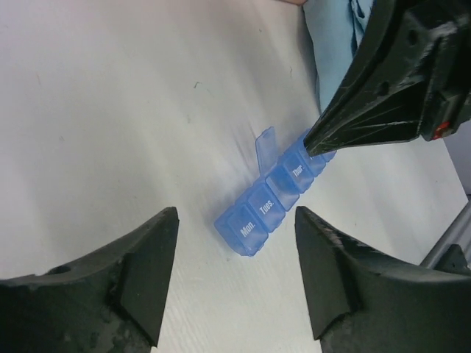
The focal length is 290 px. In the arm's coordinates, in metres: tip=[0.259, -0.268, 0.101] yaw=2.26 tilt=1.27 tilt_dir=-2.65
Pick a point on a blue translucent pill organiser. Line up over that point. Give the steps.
Blue translucent pill organiser: at (246, 224)
Going straight down, the gripper lands at: (176, 233)
Error right in the image ≈ 0.050 m
Error up in the image ≈ 0.008 m
Image right, in the arm's axes = (cos(yaw), sin(yaw)) = (cos(2.26), sin(2.26)) = (-0.636, 0.772)
Image up, in the arm's axes = (-sin(yaw), cos(yaw)) = (-0.772, -0.636)
Move = error right · image right + error up · image up = 0.050 · (-0.636, 0.772) + 0.008 · (-0.772, -0.636) = (-0.038, 0.034) m
Target = tip + move = (0.259, -0.268) + (-0.038, 0.034) = (0.221, -0.234) m
Length of the move = √((-0.038)² + 0.034²) = 0.051 m
Lined up to begin with (within 0.02 m)? 0.051 ≥ 0.02, so no
